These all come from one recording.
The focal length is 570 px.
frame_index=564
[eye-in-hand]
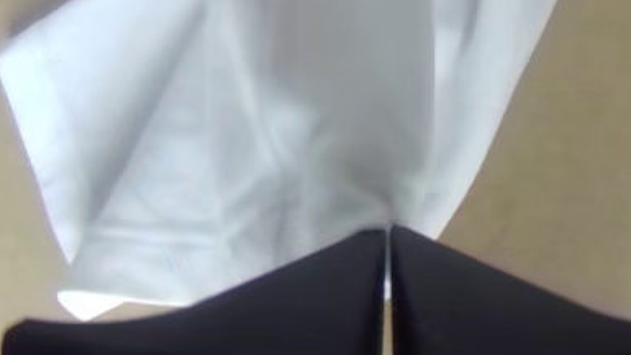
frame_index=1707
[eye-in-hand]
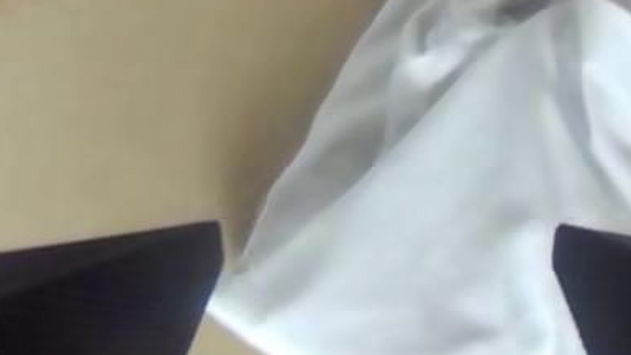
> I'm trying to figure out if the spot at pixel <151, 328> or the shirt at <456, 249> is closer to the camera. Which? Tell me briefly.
The spot at pixel <151, 328>.
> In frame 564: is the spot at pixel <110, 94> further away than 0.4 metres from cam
No.
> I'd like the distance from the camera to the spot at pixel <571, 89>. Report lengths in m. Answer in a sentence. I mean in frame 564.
It's about 0.226 metres away.
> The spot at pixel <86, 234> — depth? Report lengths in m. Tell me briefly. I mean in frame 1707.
About 0.291 metres from the camera.
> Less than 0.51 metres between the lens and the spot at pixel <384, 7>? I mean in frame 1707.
Yes.
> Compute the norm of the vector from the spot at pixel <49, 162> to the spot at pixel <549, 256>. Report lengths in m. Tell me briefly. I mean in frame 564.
Approximately 0.217 metres.
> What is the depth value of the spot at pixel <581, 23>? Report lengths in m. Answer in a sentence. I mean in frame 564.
Its depth is about 0.230 metres.
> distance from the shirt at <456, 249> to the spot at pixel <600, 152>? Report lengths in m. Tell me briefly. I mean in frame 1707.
Straight line: 0.076 metres.
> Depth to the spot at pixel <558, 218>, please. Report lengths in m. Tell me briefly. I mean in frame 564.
Around 0.217 metres.
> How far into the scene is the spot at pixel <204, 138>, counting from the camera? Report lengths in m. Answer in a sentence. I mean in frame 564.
I'd say 0.223 metres.
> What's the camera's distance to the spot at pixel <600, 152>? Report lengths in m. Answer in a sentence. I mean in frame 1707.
Its depth is about 0.224 metres.
